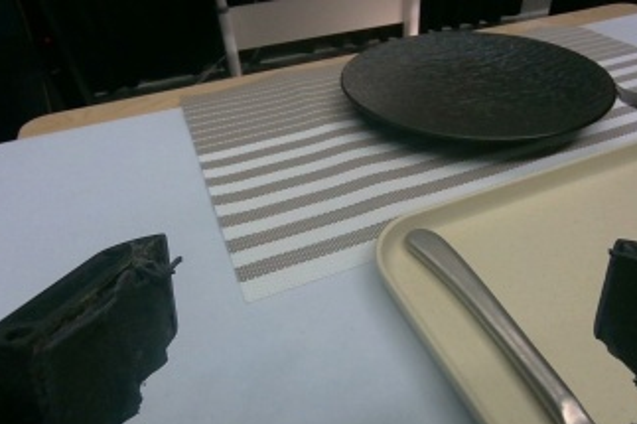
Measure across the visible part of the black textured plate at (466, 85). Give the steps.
Actual span: about 20.0 cm
Opposite edges: (341, 80), (613, 93)
Span in the image = sqrt((613 - 341)^2 + (93 - 80)^2) = 272 px
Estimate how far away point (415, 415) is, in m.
0.163
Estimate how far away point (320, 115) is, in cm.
35.0
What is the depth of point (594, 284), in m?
0.202
